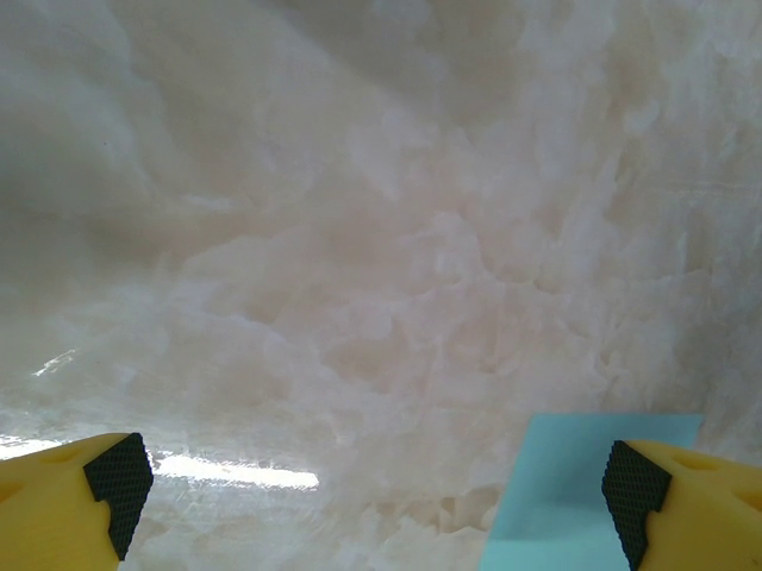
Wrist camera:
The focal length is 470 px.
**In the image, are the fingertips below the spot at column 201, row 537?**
no

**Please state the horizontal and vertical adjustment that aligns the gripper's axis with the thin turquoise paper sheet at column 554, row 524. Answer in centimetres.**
right 10.6 / down 17.5

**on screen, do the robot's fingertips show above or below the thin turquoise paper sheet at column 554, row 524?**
above

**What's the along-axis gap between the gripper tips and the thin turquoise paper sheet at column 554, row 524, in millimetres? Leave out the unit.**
119

